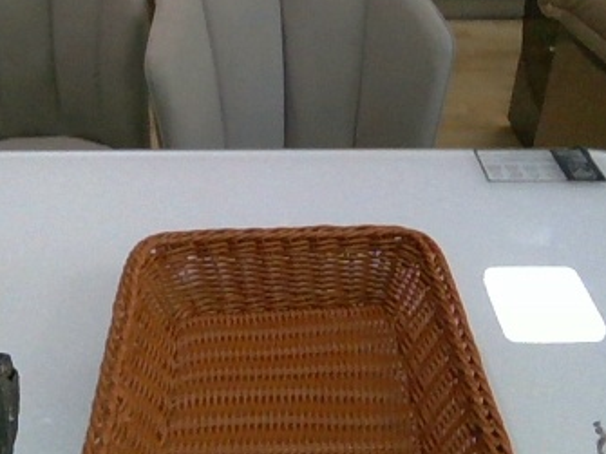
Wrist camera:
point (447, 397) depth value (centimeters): 47.4
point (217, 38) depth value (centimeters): 110.7
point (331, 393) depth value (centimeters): 51.8
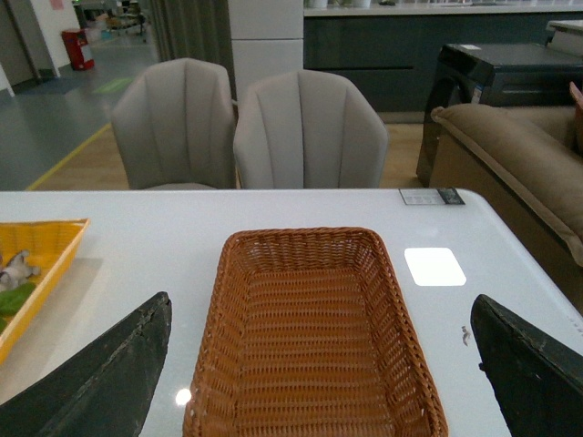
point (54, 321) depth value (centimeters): 52.0
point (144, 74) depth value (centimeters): 129.2
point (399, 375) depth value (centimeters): 40.0
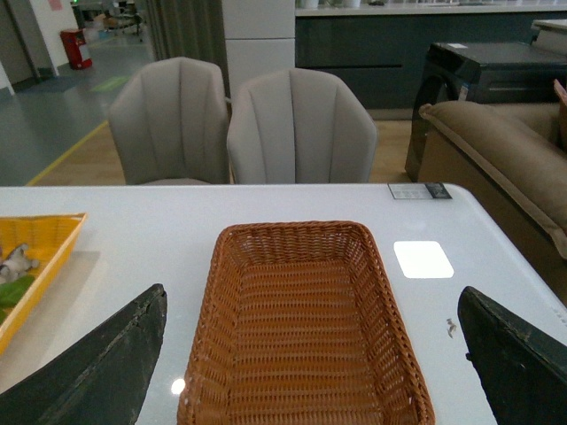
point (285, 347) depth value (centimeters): 45.4
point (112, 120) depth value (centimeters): 128.0
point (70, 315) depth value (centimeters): 51.7
